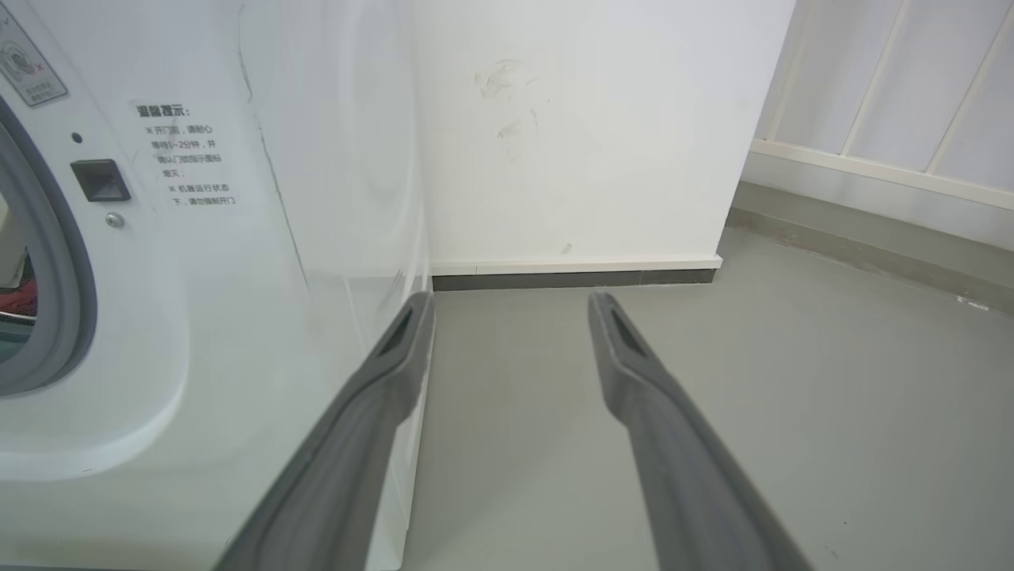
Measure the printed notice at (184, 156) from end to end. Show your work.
Actual span: about 4.9 cm
Edge pixels: (181, 103), (187, 209)
Apparent span = sqrt((187 - 181)^2 + (209 - 103)^2) = 106 px
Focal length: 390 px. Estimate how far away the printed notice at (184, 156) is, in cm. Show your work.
Distance from the camera = focal length * actual span / apparent span = 390 * 4.9 / 106 = 18.0 cm
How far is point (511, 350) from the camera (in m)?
0.783
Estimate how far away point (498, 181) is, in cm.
81.7
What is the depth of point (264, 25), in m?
0.177
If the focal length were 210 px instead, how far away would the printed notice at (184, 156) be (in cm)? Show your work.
Distance from the camera = focal length * actual span / apparent span = 210 * 4.9 / 106 = 9.7 cm
